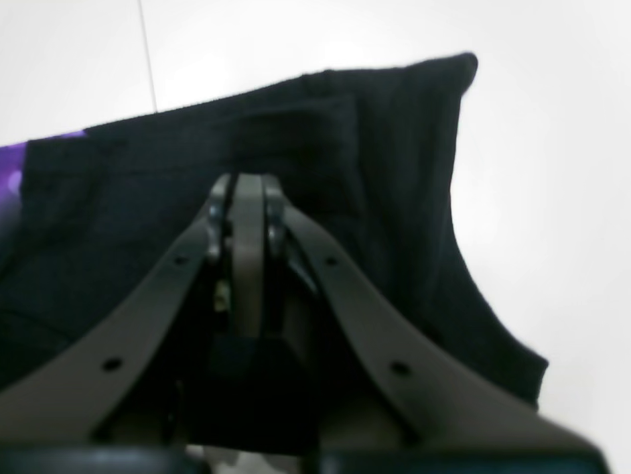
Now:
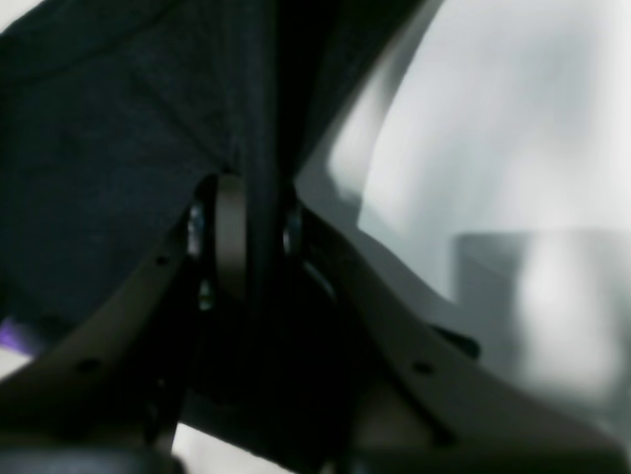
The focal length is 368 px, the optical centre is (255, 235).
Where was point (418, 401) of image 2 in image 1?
on the gripper
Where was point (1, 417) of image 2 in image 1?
on the gripper
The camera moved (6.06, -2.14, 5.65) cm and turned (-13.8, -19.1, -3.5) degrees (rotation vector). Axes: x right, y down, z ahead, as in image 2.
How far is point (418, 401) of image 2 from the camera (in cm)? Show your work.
Same point in image 1: it moves with the camera, so can't triangulate
Depth by eye ≈ 5.1 cm
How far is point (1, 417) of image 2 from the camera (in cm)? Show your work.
Same point in image 1: it moves with the camera, so can't triangulate
Depth by eye ≈ 4.7 cm
